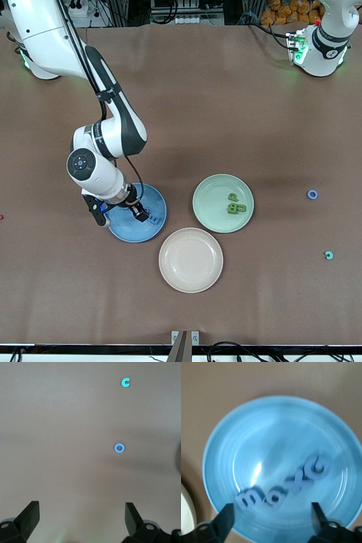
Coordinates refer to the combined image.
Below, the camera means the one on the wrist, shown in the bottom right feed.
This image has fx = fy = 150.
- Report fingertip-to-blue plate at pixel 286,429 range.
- 9.0 cm.
